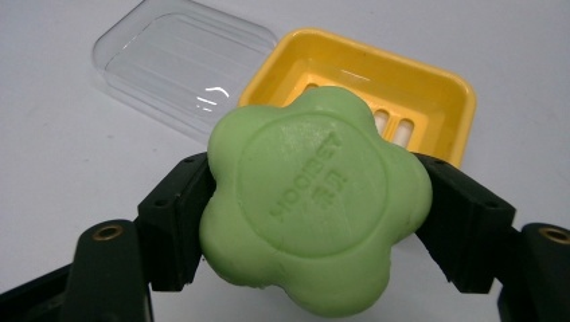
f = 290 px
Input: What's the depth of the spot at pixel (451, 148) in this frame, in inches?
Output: In this image, the depth of the spot at pixel (451, 148) is roughly 6.3in.
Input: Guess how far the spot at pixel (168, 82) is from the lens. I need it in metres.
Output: The spot at pixel (168, 82) appears at a camera distance of 0.230m.
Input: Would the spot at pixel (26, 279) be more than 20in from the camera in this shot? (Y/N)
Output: N
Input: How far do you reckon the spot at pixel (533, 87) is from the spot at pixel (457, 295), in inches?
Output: The 3D distance between the spot at pixel (533, 87) and the spot at pixel (457, 295) comes to 6.7in.
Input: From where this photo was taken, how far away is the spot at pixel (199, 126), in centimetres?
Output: The depth of the spot at pixel (199, 126) is 21.1cm.
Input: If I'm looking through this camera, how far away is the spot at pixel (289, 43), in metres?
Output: The camera is separated from the spot at pixel (289, 43) by 0.199m.
